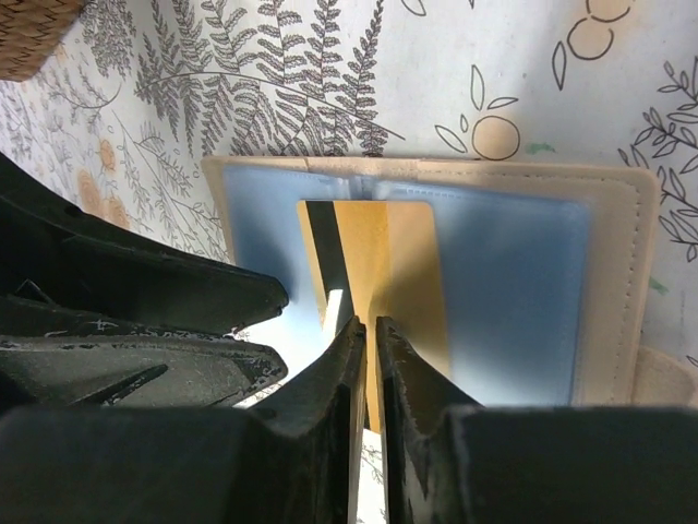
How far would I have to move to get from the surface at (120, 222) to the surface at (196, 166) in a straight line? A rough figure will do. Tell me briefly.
About 11 cm apart.
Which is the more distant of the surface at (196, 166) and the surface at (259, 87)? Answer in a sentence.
That's the surface at (196, 166).
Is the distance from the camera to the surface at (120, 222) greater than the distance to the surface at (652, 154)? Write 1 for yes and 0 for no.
1
